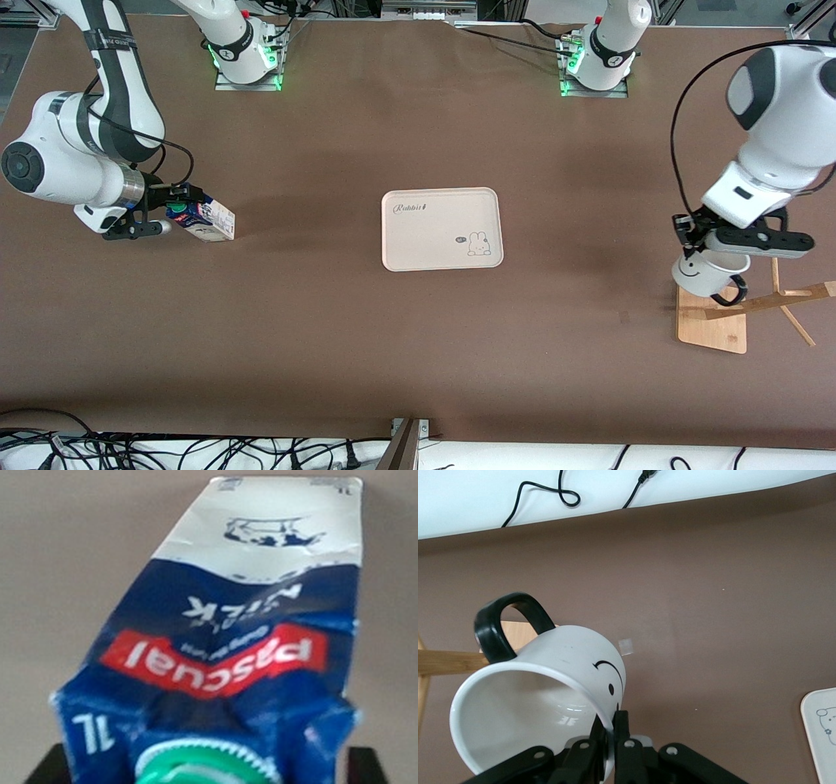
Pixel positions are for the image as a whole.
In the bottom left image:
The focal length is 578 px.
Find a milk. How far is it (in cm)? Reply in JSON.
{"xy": [240, 651], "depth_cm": 13.9}
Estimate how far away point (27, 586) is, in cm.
32.4
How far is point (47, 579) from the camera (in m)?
0.32
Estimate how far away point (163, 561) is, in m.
0.19
